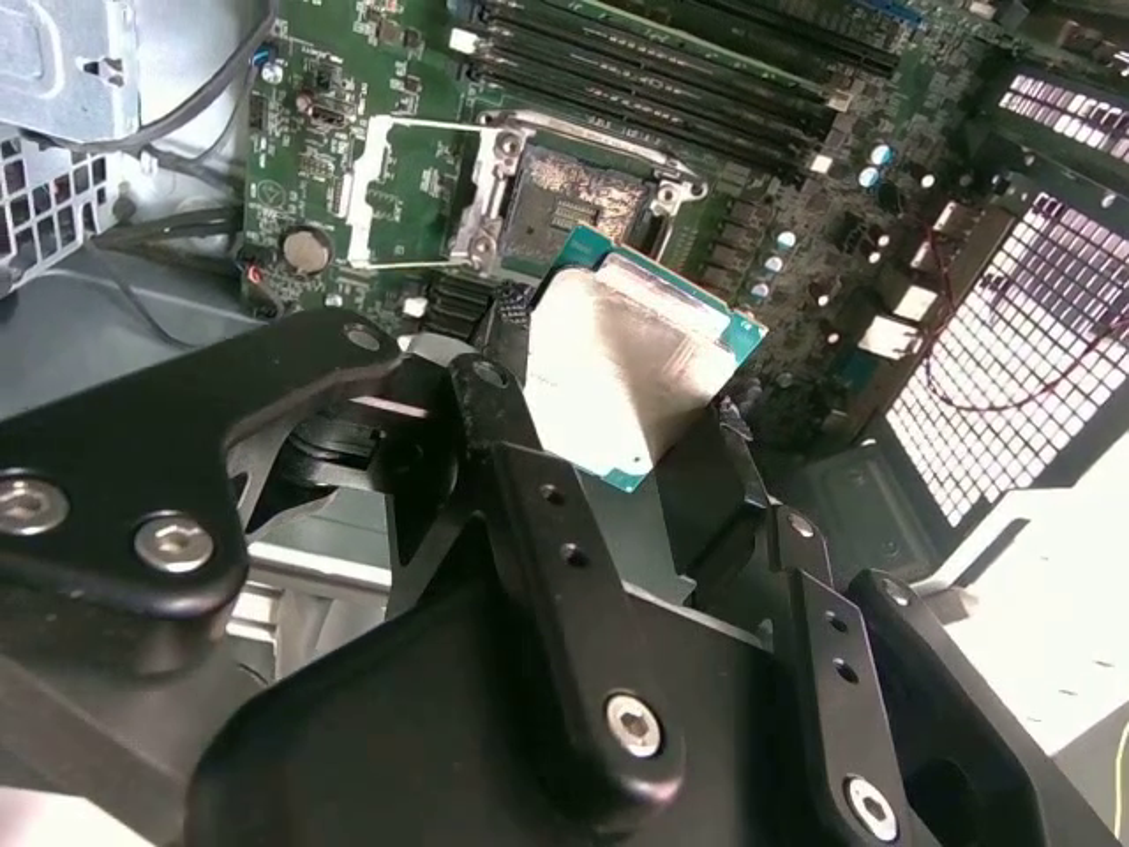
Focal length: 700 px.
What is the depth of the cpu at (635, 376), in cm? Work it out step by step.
True size ≈ 4.0 cm
Edges: (530, 315), (695, 410)
Apparent size = √((695 − 530)² + (410 − 315)²) = 190 px
Depth = focal length × true size / apparent size = 700 × 4.0 / 190 = 14.7 cm
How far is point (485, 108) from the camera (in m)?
0.29
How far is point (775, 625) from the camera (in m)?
0.09
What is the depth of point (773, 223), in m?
0.31
